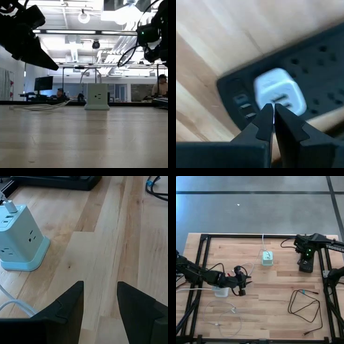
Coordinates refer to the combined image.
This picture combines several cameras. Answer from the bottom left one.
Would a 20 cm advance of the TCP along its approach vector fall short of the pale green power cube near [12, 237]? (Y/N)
N.
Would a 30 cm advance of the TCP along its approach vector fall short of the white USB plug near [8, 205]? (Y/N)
N.
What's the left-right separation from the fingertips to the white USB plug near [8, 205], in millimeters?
Left 128 mm.
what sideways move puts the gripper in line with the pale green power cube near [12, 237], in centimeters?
Left 12.0 cm.
